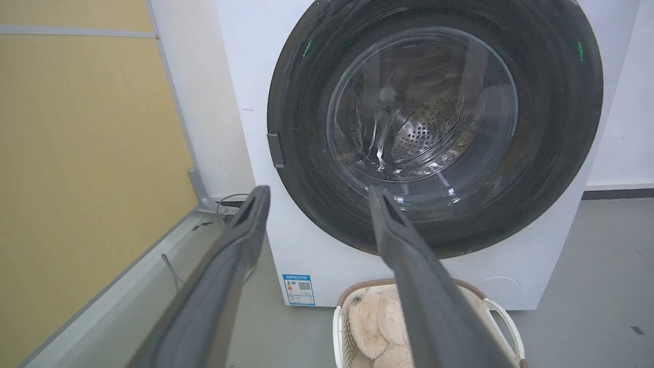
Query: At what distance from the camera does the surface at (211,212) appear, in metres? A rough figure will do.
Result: The surface at (211,212) has a depth from the camera of 1.15 metres.
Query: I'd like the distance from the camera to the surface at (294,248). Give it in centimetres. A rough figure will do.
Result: From where the picture was taken, the surface at (294,248) is about 56 centimetres away.
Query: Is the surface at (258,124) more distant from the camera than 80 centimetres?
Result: no
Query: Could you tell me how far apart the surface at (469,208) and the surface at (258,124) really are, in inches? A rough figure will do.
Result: Going straight from the surface at (469,208) to the surface at (258,124) covers 16 inches.
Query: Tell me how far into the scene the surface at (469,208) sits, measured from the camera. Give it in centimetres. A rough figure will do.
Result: The distance from the camera to the surface at (469,208) is 44 centimetres.
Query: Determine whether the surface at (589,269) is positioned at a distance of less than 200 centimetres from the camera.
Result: yes
